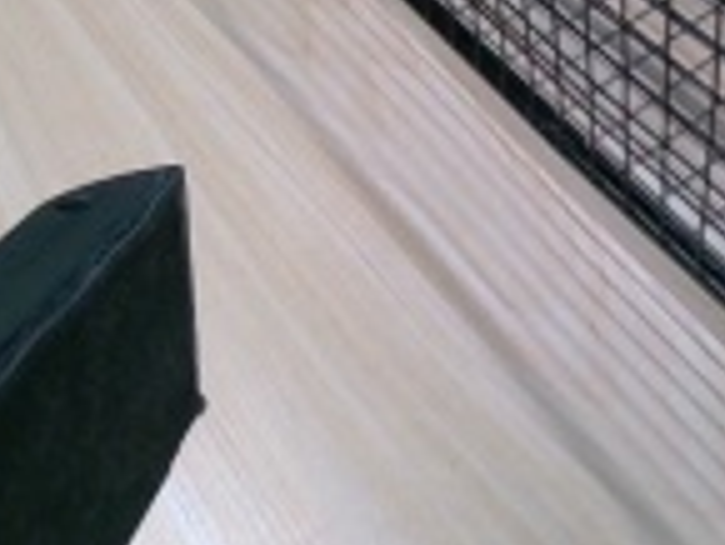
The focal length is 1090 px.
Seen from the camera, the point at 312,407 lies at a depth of twenty-seven centimetres.
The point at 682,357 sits twenty-five centimetres from the camera.
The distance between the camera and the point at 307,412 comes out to twenty-seven centimetres.
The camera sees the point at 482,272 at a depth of twenty-eight centimetres.
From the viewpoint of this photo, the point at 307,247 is twenty-nine centimetres away.
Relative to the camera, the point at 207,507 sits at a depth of twenty-six centimetres.
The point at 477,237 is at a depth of twenty-eight centimetres.
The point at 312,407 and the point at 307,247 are five centimetres apart.
